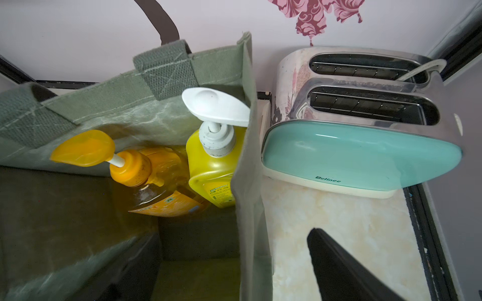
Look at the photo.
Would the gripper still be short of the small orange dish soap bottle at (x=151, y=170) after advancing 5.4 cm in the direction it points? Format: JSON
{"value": true}
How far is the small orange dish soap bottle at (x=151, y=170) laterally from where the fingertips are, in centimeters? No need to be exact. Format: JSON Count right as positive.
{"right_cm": -11}
